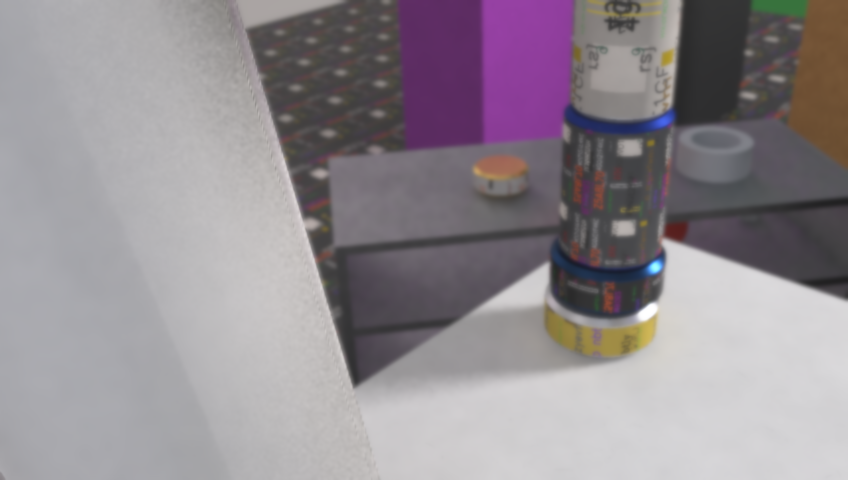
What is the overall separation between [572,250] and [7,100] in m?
0.520

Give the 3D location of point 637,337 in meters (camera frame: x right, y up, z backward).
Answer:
(0.155, -0.071, -0.627)

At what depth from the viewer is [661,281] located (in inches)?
24.68

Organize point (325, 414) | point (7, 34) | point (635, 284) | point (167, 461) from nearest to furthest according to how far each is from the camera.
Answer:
point (7, 34) < point (167, 461) < point (325, 414) < point (635, 284)

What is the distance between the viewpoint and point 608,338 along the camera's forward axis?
622 mm

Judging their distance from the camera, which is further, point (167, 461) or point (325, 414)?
point (325, 414)

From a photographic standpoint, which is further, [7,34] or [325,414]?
[325,414]

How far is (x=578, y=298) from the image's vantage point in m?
0.622

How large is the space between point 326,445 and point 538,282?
55.9cm

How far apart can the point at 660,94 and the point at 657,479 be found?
9.46 inches

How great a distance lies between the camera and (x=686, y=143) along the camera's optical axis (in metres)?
1.339

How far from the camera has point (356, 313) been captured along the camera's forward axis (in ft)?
4.269

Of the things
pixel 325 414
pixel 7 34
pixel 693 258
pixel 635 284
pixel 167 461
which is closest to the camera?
pixel 7 34

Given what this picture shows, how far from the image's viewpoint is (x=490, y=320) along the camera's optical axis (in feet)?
2.249

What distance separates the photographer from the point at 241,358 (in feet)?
0.523

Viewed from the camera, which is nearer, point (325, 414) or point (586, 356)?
point (325, 414)

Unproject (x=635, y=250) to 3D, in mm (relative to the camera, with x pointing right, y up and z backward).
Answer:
(146, -7, -598)

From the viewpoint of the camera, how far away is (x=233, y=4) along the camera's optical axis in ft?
0.516

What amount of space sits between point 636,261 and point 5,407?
503mm

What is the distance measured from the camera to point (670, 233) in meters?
1.382

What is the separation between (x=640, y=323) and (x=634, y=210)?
91 mm

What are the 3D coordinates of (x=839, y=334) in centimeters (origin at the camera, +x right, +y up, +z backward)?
(31.2, -7.1, -64.9)

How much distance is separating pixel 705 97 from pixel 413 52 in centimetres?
116.1
